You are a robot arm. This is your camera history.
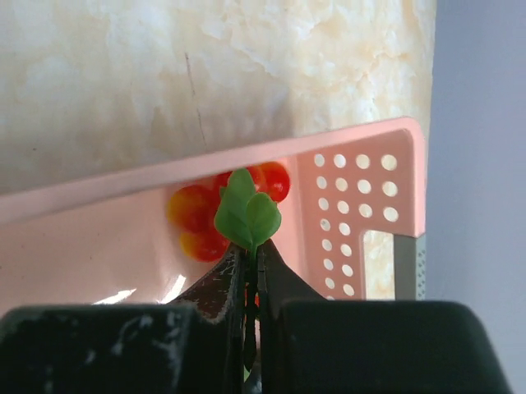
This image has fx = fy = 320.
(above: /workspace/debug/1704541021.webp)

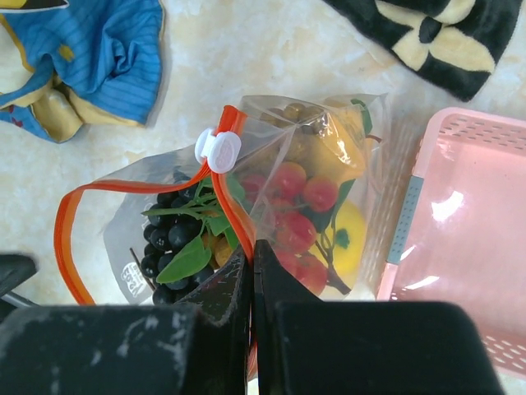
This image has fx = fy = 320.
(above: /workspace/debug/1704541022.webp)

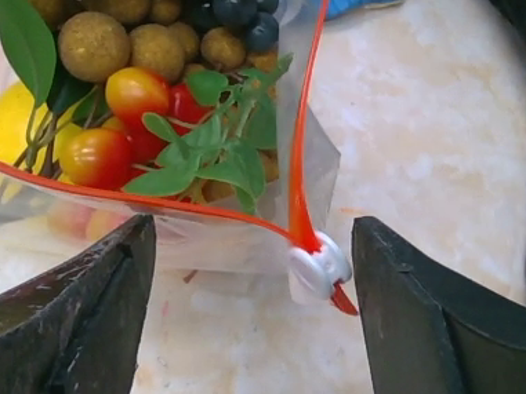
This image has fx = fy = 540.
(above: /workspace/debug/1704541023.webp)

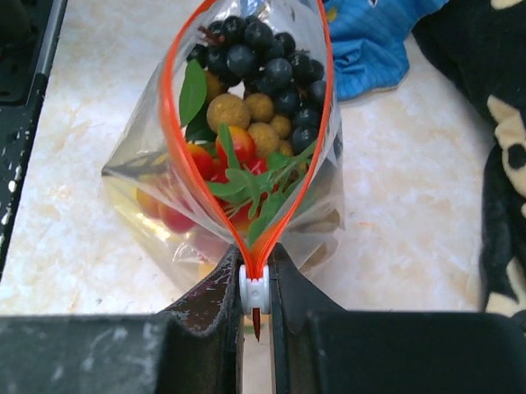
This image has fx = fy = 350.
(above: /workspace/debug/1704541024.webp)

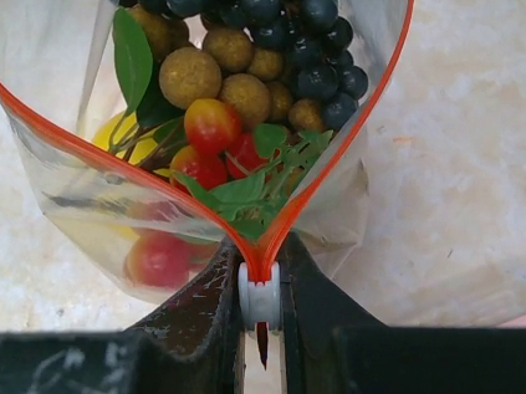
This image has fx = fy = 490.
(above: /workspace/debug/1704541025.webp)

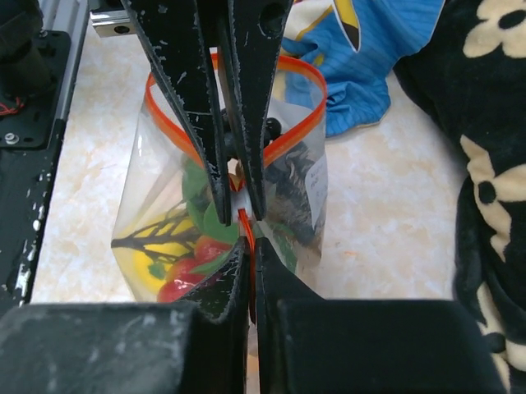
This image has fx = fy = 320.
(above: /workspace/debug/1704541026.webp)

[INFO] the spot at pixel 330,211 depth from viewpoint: 40.8cm
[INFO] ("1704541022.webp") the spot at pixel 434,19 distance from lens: 33.0cm
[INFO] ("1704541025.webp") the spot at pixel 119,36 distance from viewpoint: 21.5cm
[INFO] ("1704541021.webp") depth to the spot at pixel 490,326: 37.1cm
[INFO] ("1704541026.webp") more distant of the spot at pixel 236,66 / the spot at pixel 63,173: the spot at pixel 63,173
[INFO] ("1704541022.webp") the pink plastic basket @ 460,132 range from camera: 31.3cm
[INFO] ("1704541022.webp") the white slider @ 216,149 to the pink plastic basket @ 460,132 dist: 29.3cm
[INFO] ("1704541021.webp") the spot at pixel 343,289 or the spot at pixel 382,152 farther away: the spot at pixel 343,289
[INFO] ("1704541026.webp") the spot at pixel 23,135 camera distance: 39.1cm
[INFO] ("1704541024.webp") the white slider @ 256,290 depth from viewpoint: 10.8cm
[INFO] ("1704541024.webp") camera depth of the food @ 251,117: 22.3cm
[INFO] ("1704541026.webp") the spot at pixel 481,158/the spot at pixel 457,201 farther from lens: the spot at pixel 457,201
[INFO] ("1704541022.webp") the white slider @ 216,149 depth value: 11.5cm
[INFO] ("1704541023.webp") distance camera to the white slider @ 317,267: 14.7cm
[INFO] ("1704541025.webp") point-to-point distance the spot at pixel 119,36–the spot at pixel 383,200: 22.2cm
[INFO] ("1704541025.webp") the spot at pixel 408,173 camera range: 36.4cm
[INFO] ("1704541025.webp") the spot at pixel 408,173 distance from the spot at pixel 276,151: 19.1cm
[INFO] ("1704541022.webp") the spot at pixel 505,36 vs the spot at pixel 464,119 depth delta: 4.6cm
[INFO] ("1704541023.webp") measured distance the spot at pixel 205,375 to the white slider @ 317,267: 20.0cm
